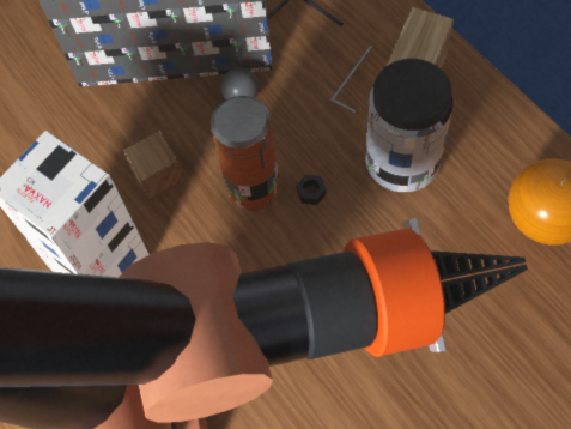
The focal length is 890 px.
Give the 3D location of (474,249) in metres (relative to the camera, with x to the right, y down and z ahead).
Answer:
(0.179, 0.033, 0.851)

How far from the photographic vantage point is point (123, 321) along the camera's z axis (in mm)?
506

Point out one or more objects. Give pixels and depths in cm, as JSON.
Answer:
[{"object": "cube", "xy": [153, 164], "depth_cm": 86.2}, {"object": "can", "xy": [245, 151], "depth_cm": 76.8}, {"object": "box", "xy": [68, 210], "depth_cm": 68.7}]

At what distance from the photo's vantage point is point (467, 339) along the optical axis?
815 millimetres

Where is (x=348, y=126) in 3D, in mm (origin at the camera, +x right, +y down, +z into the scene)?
(65, -91, 915)

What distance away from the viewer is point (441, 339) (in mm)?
618

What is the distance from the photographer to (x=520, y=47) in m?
2.026

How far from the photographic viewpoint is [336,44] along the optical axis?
0.958 m

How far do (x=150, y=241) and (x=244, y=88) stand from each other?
0.598 feet

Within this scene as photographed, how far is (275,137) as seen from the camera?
914 millimetres

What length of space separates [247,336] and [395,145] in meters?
0.298

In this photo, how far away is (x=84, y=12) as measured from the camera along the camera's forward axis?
2.752ft

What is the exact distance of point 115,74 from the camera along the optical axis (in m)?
0.936

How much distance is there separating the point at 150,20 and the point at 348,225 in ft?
0.912

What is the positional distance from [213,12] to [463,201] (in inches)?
11.99
